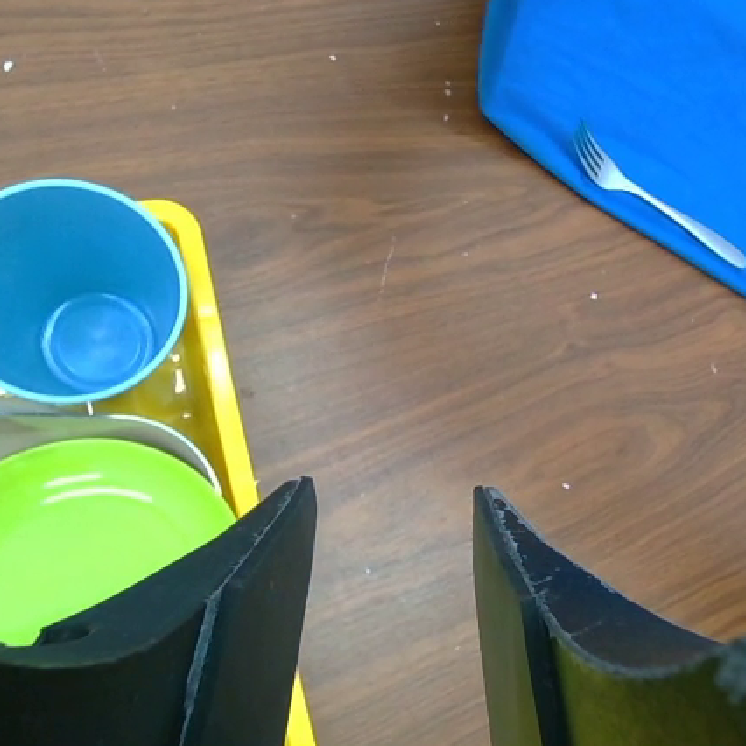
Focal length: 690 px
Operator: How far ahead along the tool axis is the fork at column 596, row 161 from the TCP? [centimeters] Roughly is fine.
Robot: 38 cm
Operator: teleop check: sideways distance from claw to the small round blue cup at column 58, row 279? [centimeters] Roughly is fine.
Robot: left by 18 cm
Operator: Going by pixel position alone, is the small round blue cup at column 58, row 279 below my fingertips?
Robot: no
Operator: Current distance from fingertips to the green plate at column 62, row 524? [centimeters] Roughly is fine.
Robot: 23 cm
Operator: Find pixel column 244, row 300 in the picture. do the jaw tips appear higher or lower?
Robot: lower
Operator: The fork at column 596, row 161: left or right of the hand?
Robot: right
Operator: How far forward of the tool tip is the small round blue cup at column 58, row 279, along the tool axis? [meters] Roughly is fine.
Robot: 0.19 m
